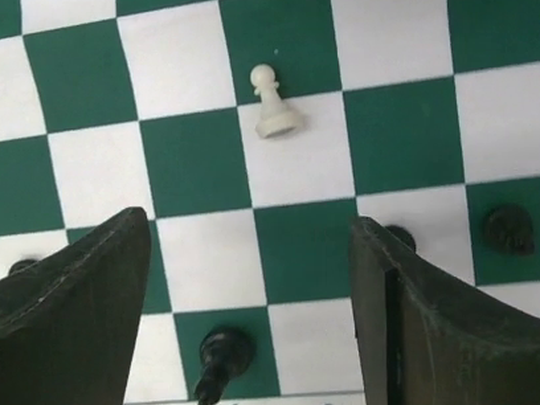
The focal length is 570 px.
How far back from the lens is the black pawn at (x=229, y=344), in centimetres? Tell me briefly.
It's about 21 centimetres away.
